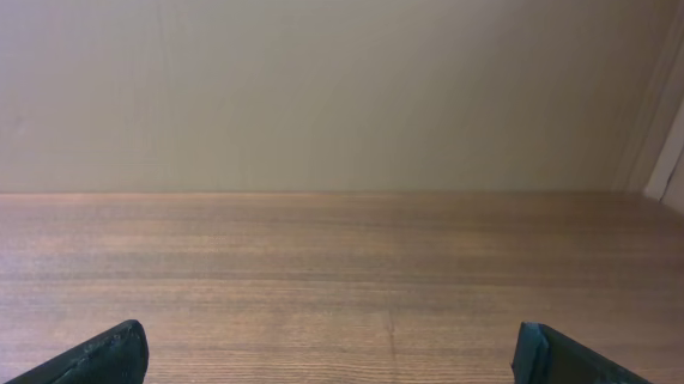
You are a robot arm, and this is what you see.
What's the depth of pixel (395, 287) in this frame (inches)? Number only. 16.0
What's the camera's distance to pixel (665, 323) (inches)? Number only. 14.4
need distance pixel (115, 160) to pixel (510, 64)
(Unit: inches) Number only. 24.0
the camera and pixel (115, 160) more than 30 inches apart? no
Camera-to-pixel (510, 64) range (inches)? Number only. 22.0
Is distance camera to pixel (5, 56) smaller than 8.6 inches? no
